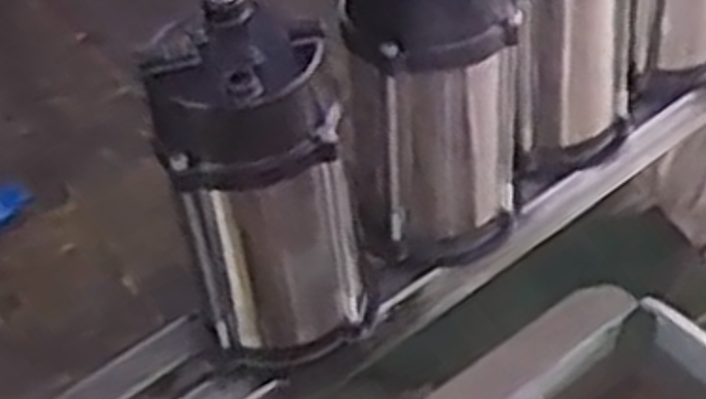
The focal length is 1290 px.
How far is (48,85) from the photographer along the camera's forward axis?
1.18m

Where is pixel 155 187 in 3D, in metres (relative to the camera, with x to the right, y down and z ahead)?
(-0.160, -0.010, 1.066)

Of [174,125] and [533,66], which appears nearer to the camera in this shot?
[174,125]

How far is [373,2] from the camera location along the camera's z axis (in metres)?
0.87

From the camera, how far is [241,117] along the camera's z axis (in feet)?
2.58

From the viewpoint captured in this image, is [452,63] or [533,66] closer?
[452,63]

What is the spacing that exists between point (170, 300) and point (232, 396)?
0.348ft

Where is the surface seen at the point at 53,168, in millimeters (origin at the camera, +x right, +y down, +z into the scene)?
(-262, -28, 1156)

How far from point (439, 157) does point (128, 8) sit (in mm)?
390

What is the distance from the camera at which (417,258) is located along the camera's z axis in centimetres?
99.0

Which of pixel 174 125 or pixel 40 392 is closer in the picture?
pixel 174 125

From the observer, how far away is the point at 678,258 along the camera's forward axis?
6.729 ft

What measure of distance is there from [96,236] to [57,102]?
184 millimetres

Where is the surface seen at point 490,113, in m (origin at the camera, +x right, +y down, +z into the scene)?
(0.099, -0.062, 0.928)

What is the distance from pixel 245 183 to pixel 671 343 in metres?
0.36

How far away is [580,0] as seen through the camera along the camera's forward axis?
96.1 centimetres

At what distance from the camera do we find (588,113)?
1.04 m

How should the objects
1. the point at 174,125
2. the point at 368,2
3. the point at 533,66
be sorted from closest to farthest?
the point at 174,125 → the point at 368,2 → the point at 533,66

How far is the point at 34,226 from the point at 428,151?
1.103 ft

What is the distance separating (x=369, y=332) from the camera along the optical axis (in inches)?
38.37

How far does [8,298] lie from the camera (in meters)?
1.02

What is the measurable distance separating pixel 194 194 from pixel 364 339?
0.661 feet

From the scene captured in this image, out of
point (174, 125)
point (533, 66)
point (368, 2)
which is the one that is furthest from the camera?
point (533, 66)
